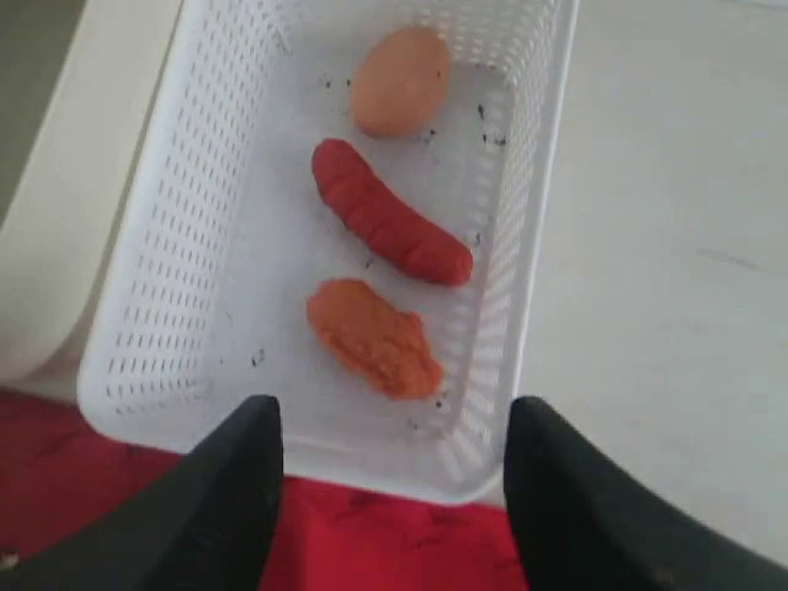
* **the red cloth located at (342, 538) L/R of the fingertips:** Left.
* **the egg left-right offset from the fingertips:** 0.7 cm right.
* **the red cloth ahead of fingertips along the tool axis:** 10.7 cm.
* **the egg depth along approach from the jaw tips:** 19.6 cm.
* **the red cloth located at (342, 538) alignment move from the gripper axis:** 1.9 cm left / 13.0 cm down.
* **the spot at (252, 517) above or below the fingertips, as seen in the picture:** Below.
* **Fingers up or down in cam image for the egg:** Up.
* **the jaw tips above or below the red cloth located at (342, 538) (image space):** Above.
